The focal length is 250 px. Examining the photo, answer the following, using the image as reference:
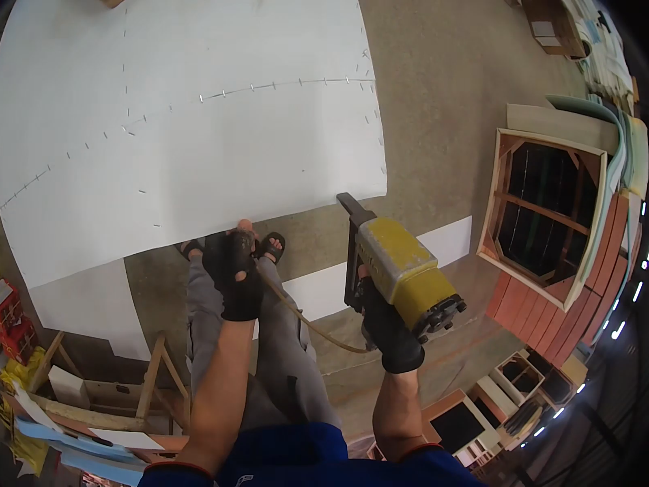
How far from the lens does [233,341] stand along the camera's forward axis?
11.98 inches

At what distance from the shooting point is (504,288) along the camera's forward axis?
2.130 metres

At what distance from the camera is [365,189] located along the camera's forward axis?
0.330 meters

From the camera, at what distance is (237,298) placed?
0.989 feet

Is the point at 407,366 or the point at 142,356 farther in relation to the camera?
the point at 142,356

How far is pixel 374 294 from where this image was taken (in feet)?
0.801

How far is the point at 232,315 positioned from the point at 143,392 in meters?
1.036

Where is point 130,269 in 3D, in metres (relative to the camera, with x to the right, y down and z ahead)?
(-1.038, 0.138, 1.042)

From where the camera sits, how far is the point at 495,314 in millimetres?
2382

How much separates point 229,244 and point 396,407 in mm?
313

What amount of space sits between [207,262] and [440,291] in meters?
0.272

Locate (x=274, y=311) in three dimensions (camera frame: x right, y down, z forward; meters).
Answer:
(-0.162, 0.223, 0.783)

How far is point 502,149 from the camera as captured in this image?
1519 mm

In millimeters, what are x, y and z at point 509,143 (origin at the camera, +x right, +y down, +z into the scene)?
(1536, -818, 1501)

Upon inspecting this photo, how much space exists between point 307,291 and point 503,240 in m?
1.751

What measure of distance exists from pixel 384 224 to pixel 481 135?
1826 mm

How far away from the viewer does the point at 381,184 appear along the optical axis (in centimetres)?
33.4

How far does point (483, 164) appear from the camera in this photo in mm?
1576

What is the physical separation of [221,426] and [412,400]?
27.2cm
